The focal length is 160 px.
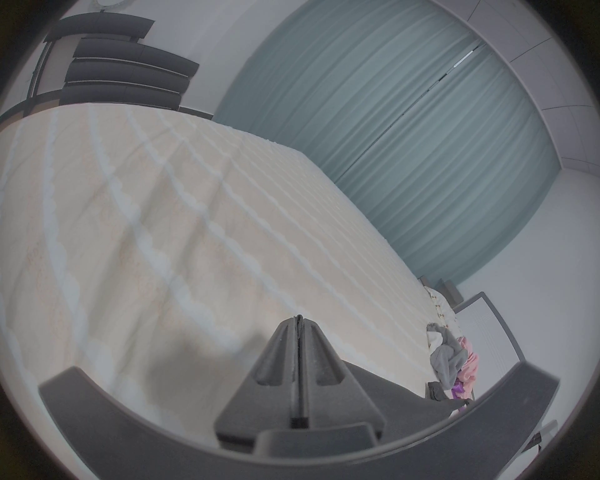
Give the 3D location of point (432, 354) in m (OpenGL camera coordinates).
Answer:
(0.432, -0.374, -0.363)

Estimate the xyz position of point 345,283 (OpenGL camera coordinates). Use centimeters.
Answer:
(8.6, -8.2, -29.3)

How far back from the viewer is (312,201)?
18.60 inches

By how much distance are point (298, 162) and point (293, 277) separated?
70.3cm

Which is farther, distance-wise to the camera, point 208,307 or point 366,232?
point 366,232

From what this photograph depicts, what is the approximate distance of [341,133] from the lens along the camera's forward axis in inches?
48.67

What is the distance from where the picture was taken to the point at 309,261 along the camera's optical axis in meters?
0.259

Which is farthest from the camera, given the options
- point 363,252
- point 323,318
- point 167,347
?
point 363,252

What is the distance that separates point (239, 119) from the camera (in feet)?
4.864

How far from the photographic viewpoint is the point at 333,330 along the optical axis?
193 mm

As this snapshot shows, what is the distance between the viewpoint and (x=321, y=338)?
2.94 inches

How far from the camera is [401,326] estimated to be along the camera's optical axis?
0.346m

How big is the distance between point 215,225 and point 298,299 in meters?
0.133

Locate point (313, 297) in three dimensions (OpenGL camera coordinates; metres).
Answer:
(0.019, -0.078, -0.210)

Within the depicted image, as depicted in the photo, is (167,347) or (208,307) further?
(208,307)

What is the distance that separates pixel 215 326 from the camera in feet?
0.362

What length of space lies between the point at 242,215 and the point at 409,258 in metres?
1.703

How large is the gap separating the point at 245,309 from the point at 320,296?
11.5cm

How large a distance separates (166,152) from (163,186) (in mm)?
91

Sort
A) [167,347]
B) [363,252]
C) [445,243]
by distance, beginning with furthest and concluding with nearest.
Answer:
[445,243] > [363,252] > [167,347]

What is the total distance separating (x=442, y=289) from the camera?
54.15 inches

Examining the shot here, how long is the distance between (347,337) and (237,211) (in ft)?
0.767

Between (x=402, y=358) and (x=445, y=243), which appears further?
(x=445, y=243)
